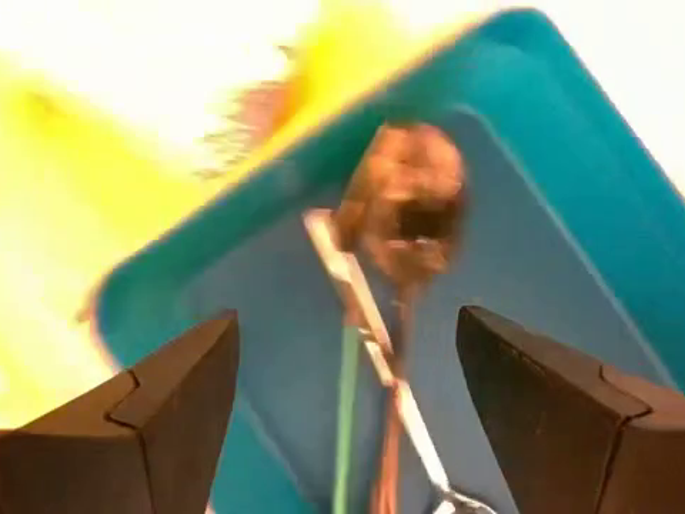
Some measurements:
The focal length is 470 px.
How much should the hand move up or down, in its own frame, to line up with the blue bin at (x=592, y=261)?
Down by 21mm
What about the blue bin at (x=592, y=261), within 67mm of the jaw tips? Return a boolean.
False
